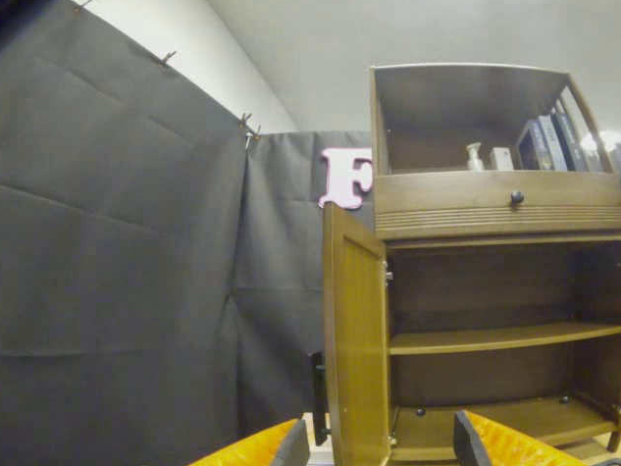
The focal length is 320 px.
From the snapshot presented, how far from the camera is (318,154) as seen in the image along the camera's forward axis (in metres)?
1.519

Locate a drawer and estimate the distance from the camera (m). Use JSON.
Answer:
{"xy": [501, 204], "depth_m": 0.574}

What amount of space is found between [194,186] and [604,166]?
1.342m

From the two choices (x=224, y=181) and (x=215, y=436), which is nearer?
(x=215, y=436)

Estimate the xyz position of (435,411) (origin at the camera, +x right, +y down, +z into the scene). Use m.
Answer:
(0.369, 0.638, 0.779)

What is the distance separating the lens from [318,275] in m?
1.258

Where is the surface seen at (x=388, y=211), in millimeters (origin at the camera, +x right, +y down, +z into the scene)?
(165, -54, 651)

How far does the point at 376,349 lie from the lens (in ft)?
1.625

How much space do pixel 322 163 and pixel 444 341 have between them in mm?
1130

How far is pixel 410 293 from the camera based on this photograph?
3.162ft

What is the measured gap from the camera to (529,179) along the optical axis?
1.865 feet

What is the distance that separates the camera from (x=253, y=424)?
3.365 ft

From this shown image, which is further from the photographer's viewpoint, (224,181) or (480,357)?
(224,181)

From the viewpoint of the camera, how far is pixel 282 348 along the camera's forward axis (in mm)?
1140

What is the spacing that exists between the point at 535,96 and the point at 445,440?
1.223 meters

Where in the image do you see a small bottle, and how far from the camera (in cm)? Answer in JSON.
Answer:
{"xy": [475, 156], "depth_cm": 89.1}

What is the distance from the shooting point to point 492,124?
3.139 feet

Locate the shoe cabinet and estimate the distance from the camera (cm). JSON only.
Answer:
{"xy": [501, 302], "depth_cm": 84.2}

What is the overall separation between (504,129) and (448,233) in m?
0.730

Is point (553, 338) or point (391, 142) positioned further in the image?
point (391, 142)
